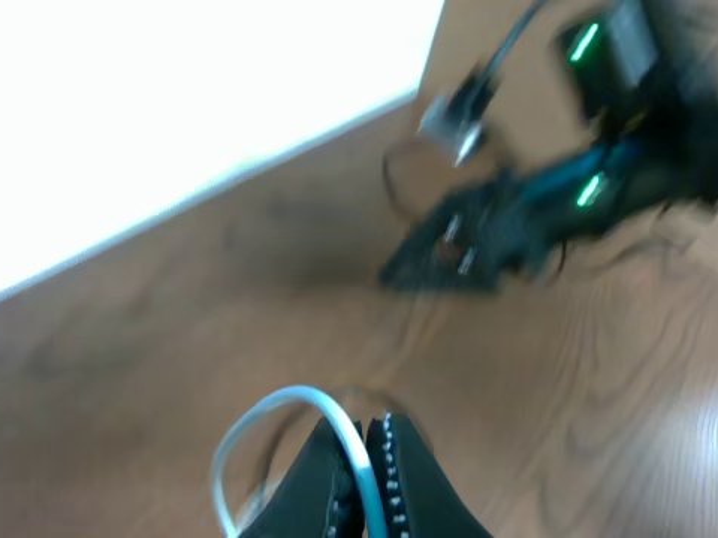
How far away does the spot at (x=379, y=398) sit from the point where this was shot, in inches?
20.0 inches
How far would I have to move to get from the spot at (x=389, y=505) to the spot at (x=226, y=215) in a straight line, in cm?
59.9 centimeters
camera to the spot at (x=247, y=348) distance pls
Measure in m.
0.514 meters
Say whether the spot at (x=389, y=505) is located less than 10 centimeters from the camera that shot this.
yes
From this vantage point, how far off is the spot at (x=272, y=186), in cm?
69.1 centimeters
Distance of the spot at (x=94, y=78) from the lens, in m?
0.448 meters
